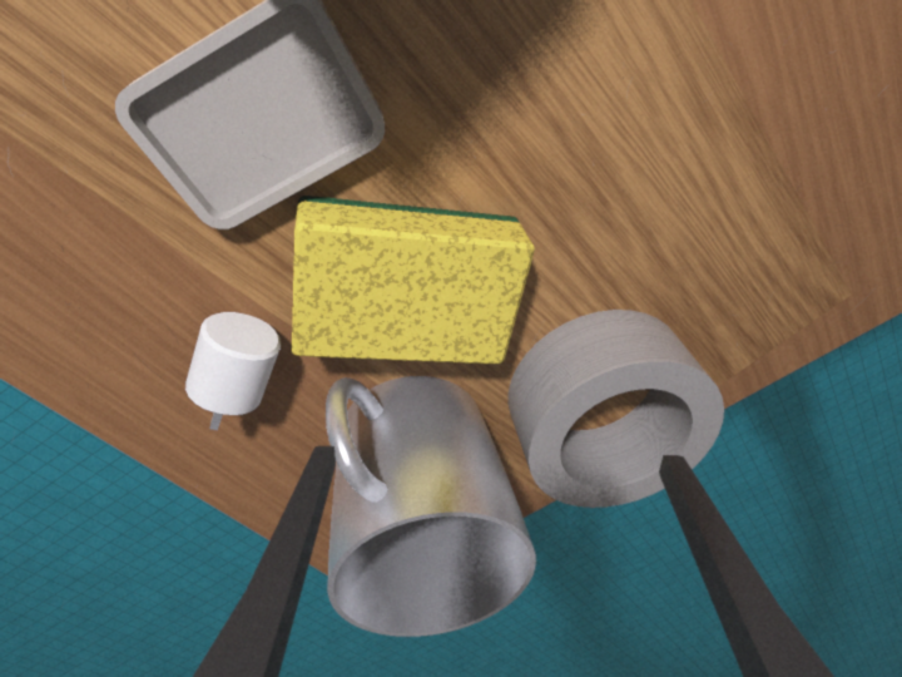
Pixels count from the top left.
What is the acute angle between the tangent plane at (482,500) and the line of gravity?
roughly 1°

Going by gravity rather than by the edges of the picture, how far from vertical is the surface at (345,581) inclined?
roughly 2°

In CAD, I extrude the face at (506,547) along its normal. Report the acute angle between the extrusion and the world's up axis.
roughly 87°

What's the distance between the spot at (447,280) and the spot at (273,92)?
roughly 105 millimeters

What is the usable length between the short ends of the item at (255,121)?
roughly 80 millimeters

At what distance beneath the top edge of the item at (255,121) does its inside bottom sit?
roughly 8 millimeters

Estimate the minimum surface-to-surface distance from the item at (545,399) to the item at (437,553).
roughly 14 millimeters

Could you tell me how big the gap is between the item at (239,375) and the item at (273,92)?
roughly 48 millimeters

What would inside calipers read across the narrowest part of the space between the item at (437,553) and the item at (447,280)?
roughly 11 millimeters

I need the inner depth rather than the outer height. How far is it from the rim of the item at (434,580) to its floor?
roughly 93 millimeters

